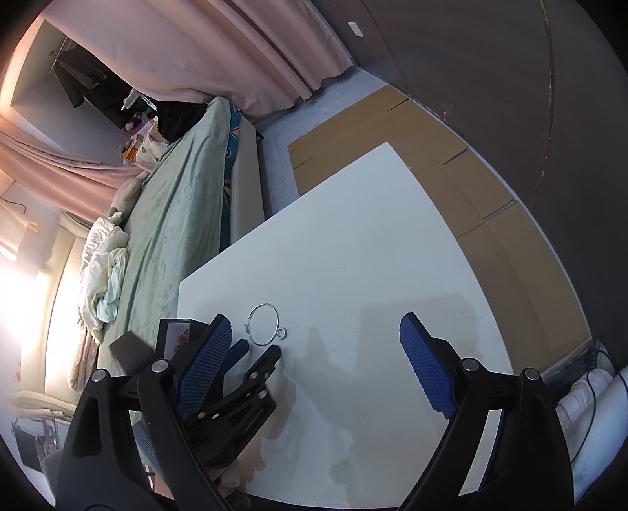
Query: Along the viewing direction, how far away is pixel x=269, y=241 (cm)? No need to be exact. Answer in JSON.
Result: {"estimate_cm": 32}
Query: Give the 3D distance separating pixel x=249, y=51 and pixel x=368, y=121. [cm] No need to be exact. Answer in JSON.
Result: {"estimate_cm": 87}
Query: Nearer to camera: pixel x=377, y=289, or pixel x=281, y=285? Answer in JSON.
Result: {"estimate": "pixel x=377, y=289"}
